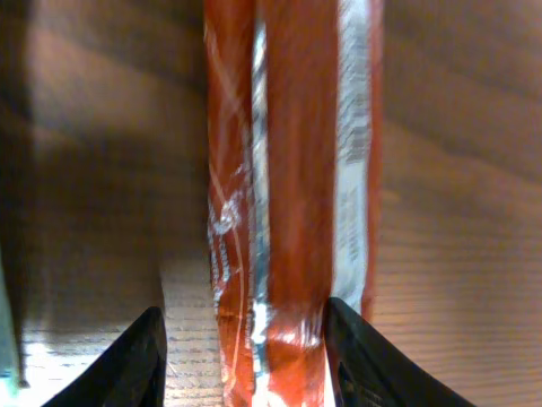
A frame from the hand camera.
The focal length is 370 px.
1. Pixel (492,287) and pixel (87,251): which of them is farther from the lens?
Pixel (492,287).
2. depth of pixel (339,22)
0.094 metres.
3. If I drew a straight line from pixel (87,251) to pixel (9,295), how long would it be?
0.020 metres.
4. what is distance of pixel (122,68) to the camera
0.083 metres.
5. closer to camera: pixel (9,295) or pixel (506,375)?
Pixel (9,295).
6. Pixel (122,68) and pixel (506,375): distance?
0.208 metres.
7. Depth of pixel (85,40) from the viewer?
0.078 metres.
